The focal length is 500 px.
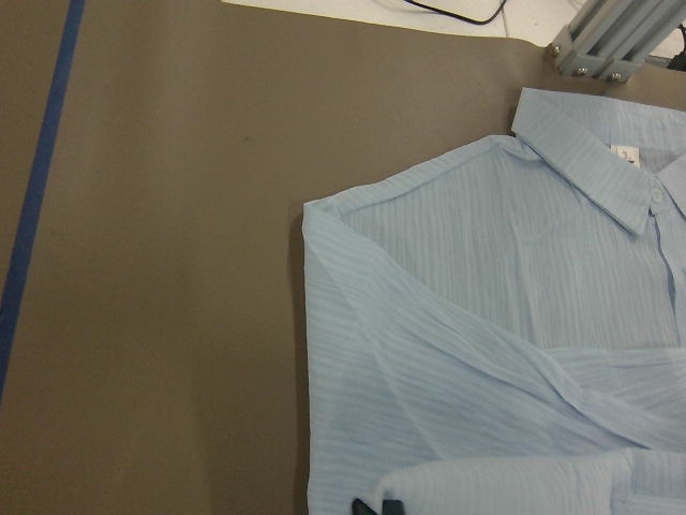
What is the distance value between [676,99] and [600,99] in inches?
3.38

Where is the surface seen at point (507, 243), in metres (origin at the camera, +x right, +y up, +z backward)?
(0.113, 0.012, -0.343)

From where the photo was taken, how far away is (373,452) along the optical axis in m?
0.27

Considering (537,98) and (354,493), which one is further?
(537,98)

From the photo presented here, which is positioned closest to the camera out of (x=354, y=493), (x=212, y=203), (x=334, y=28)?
(x=354, y=493)

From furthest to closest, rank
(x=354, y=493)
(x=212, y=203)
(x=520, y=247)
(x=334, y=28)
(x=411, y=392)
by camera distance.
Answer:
(x=334, y=28)
(x=520, y=247)
(x=212, y=203)
(x=411, y=392)
(x=354, y=493)

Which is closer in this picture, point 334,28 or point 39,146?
point 39,146

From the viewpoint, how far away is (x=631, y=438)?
30.6cm

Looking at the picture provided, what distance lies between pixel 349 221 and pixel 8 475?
0.744 ft

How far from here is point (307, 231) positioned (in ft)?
1.04

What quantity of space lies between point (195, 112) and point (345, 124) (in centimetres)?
10.2

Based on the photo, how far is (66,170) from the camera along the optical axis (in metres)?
0.30

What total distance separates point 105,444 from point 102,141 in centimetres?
18.1

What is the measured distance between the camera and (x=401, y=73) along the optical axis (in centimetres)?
38.1

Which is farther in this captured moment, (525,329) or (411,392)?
(525,329)

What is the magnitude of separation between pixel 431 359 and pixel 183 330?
0.477ft

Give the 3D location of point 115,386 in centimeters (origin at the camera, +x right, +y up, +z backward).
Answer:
(-12.0, -6.6, -26.1)

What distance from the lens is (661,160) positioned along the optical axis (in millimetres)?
401

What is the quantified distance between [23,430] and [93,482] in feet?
0.14

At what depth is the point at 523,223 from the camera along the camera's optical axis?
351 mm

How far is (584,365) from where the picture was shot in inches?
12.60

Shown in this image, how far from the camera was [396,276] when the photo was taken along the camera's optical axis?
1.039ft

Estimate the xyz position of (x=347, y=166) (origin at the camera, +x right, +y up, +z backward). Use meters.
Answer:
(0.003, 0.064, -0.341)
